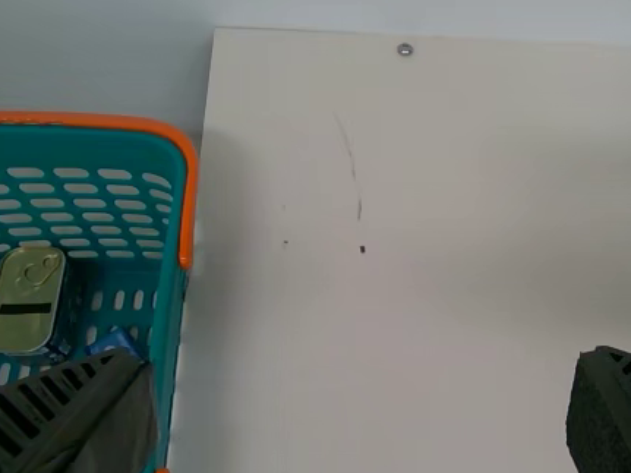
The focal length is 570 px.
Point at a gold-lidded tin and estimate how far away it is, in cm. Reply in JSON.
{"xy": [32, 306], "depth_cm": 48.5}
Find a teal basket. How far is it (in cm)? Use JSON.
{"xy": [91, 186], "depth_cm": 45.3}
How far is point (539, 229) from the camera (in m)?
0.451
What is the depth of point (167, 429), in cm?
35.9
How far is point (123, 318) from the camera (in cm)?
53.9
